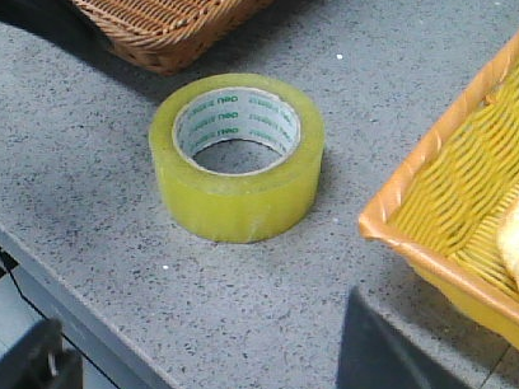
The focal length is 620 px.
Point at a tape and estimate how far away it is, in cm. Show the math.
Position in the image: (252, 206)
Endpoints: (153, 158), (321, 158)
Size in the image = 321 − 153 = 168 px
True size ≈ 10.2 cm
Depth = focal length × true size ÷ size in the image = 620 × 10.2 ÷ 168 = 37.6 cm
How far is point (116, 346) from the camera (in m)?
0.37
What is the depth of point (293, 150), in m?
0.38
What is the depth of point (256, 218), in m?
0.38
